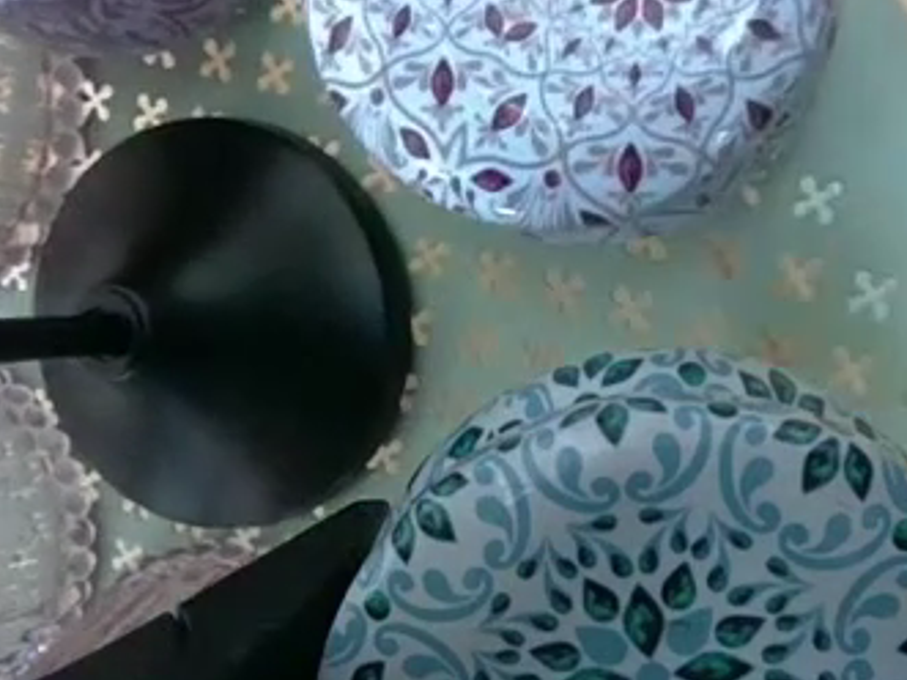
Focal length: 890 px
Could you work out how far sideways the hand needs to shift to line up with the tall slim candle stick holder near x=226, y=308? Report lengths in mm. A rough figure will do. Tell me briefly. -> Probably 61 mm to the left.
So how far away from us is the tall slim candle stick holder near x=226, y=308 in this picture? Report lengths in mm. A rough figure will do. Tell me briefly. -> Looks like 131 mm.
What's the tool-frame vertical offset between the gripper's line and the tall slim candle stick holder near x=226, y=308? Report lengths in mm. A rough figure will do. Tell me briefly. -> Around 22 mm up, I think.
